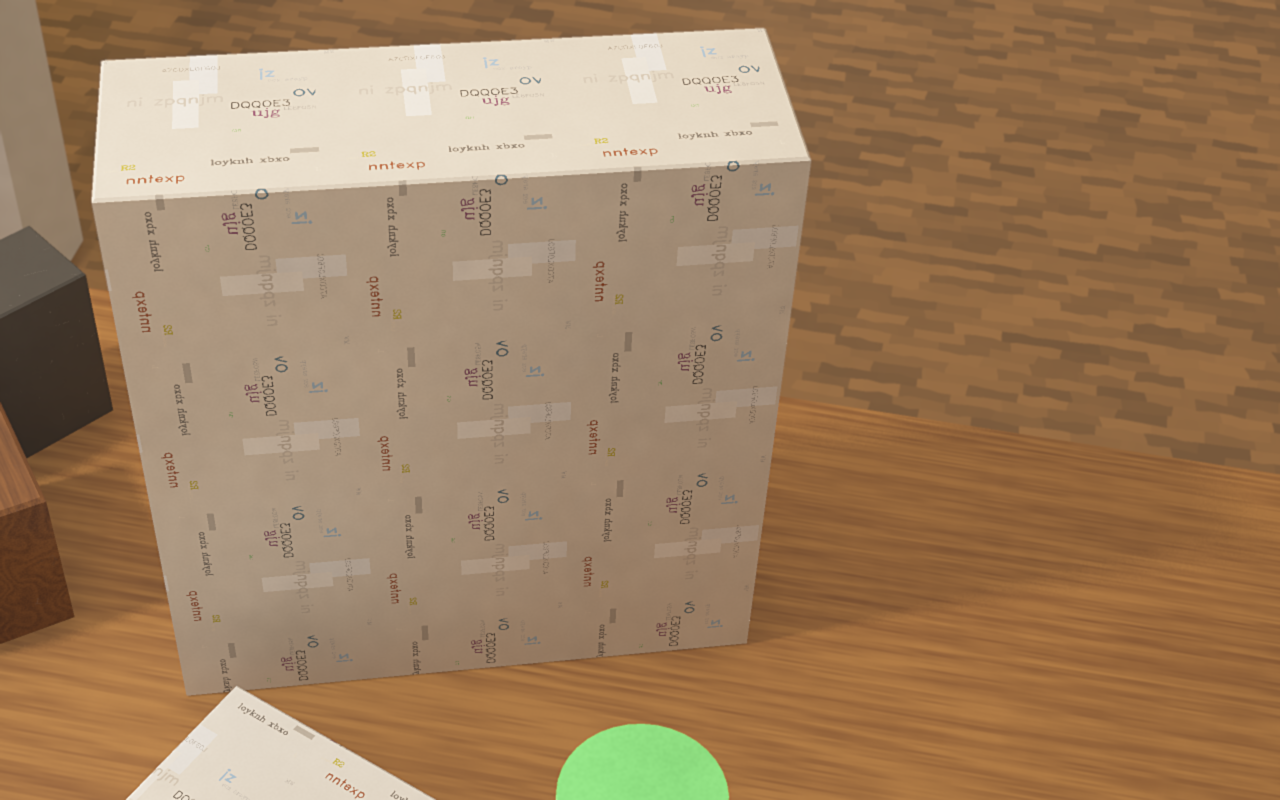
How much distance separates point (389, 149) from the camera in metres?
0.510

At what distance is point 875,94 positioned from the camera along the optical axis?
7.954 ft

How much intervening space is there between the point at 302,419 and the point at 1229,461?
1.604 meters

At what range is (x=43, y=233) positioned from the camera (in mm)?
2049

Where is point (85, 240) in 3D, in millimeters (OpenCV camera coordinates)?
(-609, -175, 2163)

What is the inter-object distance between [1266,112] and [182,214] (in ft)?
7.068

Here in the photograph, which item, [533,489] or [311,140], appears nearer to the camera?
[311,140]

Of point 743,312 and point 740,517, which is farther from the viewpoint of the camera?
point 740,517

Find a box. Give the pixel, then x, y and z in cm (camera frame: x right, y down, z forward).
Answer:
[452, 345], at (-5.2, -1.5, 54.3)

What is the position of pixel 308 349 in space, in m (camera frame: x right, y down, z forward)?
(-0.090, -0.014, 0.536)

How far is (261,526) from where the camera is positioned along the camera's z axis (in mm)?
583

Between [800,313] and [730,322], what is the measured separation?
1586 millimetres

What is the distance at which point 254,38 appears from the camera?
8.035ft

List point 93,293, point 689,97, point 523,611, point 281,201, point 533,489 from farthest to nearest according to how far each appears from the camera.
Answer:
point 93,293 → point 523,611 → point 533,489 → point 689,97 → point 281,201

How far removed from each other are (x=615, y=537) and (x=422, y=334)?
107 millimetres

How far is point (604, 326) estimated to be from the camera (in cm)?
54.7

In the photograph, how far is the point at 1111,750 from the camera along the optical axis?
0.636 meters

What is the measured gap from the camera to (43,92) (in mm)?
1994
